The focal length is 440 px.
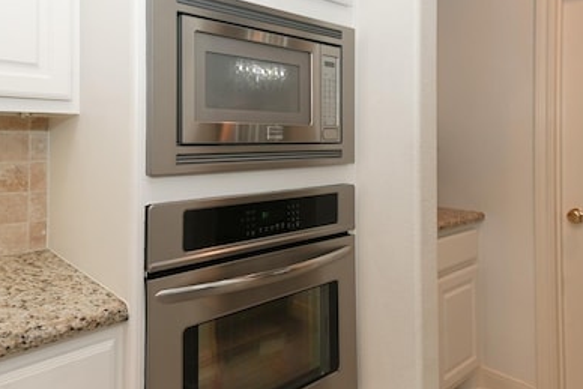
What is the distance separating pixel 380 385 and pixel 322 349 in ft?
0.75

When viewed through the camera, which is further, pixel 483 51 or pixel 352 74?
pixel 483 51

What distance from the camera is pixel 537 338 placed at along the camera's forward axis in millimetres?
2202

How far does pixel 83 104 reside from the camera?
3.67ft

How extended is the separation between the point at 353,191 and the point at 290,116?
0.36 metres

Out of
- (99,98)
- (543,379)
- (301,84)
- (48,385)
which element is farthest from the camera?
(543,379)

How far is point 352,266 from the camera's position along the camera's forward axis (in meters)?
1.46

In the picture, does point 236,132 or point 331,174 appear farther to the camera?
point 331,174

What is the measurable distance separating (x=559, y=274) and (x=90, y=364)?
2.04 meters

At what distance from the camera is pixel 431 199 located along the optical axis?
1.37 m

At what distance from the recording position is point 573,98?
2081 mm

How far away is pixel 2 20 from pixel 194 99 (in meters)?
0.50

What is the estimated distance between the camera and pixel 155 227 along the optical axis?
3.15 feet

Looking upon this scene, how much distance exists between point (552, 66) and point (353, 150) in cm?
119

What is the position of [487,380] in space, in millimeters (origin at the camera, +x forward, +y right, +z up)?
(2375, 946, -912)

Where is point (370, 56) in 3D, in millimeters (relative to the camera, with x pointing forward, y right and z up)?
(1400, 238, 435)

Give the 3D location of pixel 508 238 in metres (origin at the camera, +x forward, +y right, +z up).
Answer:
(2.26, 1.01, -0.20)

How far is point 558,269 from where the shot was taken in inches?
85.2

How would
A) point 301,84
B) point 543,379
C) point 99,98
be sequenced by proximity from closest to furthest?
point 99,98 < point 301,84 < point 543,379

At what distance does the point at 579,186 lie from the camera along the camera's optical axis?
2.11 meters

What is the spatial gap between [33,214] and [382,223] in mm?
1120

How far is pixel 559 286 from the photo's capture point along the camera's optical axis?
2175mm
